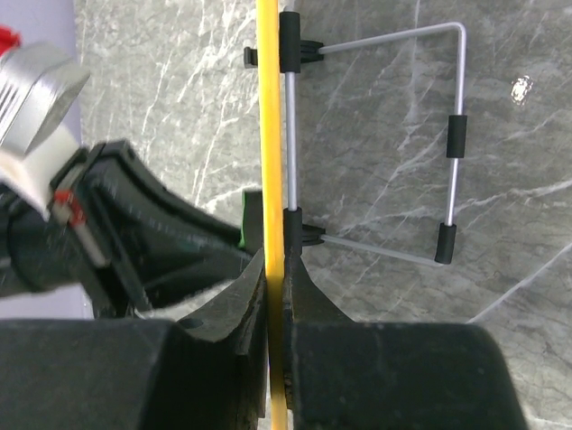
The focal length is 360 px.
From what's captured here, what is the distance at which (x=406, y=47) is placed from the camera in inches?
9.18

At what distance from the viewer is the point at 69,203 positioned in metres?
0.17

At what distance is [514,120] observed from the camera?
0.20 m

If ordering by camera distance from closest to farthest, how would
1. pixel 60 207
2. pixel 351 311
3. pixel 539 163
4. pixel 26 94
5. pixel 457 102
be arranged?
pixel 26 94 < pixel 60 207 < pixel 539 163 < pixel 457 102 < pixel 351 311

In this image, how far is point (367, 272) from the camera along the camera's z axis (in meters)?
0.29

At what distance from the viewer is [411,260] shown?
260 mm

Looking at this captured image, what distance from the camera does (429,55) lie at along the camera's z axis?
0.22 meters

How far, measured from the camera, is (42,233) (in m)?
0.20

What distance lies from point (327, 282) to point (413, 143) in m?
0.14

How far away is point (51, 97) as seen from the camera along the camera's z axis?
5.83 inches

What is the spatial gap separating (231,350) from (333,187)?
0.26 meters

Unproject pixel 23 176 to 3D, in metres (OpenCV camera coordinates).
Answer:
(-0.119, -0.017, 0.161)

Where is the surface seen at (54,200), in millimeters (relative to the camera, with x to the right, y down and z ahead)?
(-112, -7, 171)

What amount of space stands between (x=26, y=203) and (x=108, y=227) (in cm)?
5.4

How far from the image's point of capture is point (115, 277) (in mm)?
208

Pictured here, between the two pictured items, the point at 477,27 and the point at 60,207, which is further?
the point at 477,27

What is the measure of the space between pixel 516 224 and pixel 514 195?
18 mm

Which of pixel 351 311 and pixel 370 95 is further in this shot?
pixel 351 311

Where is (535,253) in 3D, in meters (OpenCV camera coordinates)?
(0.149, 0.023, 0.206)

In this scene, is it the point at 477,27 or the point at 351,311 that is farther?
the point at 351,311

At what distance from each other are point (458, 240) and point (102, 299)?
226 mm

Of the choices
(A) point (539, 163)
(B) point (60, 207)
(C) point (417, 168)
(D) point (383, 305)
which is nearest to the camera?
(B) point (60, 207)

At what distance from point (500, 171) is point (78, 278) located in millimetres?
252
